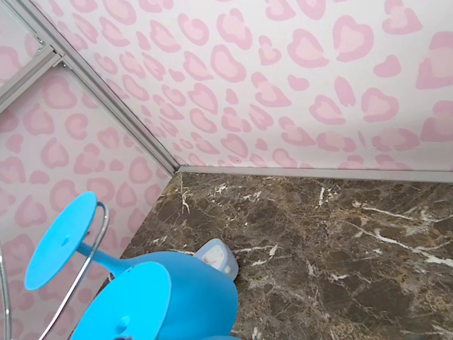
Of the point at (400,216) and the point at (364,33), the point at (400,216) is lower.
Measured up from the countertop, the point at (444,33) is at 21.2 cm.
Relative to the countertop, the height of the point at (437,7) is 24.3 cm.
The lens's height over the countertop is 45.1 cm.
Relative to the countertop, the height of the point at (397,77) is 16.5 cm.
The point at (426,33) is 21.7 cm above the countertop.
